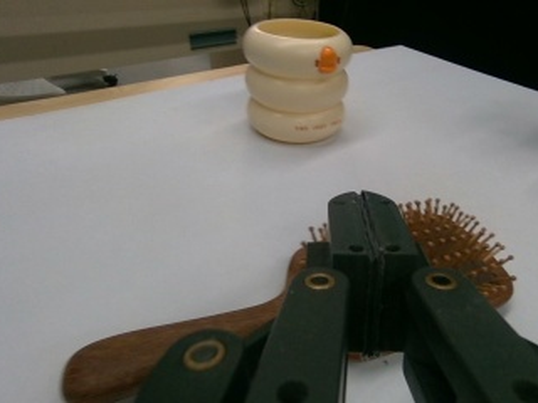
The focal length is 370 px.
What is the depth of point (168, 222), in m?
0.263
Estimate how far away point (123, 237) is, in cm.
24.7
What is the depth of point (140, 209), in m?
0.273
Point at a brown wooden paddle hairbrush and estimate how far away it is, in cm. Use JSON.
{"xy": [110, 366], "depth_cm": 16.3}
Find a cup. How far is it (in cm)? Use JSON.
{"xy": [298, 51], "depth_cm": 30.8}
